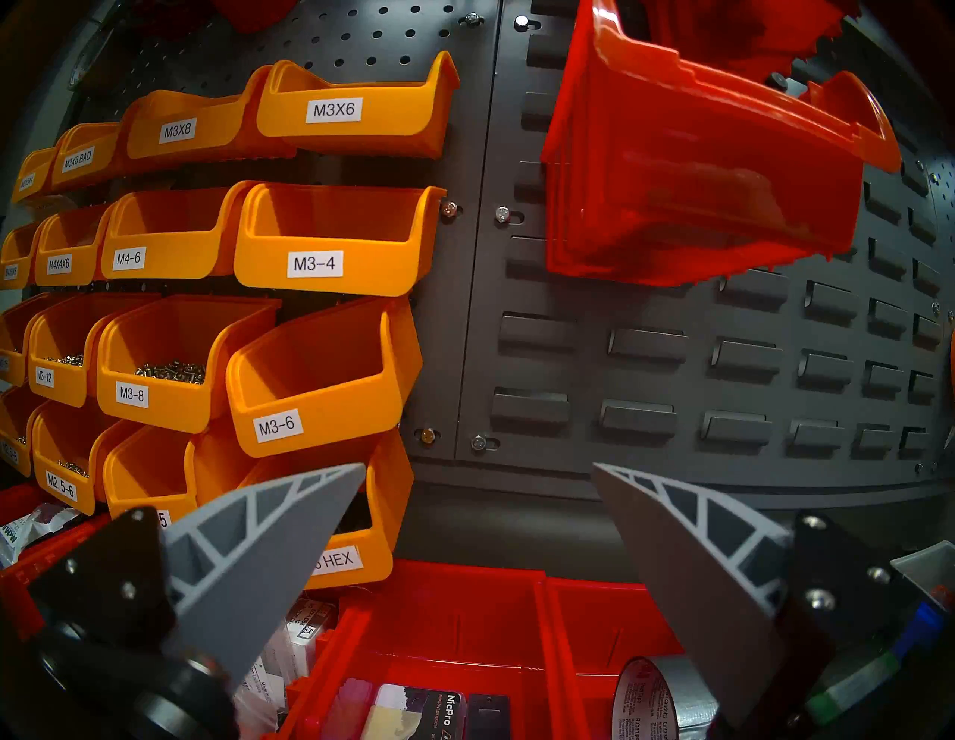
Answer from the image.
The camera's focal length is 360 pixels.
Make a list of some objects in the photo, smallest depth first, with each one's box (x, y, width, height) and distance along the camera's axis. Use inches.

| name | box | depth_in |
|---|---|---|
| red plastic bin | [542, 0, 359, 286] | 3.5 |
| orange plastic bin | [257, 51, 203, 108] | 6.2 |
| orange plastic bin | [234, 183, 212, 114] | 6.2 |
| orange plastic bin | [100, 181, 156, 98] | 6.4 |
| red plastic bin | [278, 561, 280, 179] | 8.6 |
| orange plastic bin | [97, 295, 184, 138] | 9.1 |
| orange plastic bin | [227, 297, 195, 161] | 9.2 |

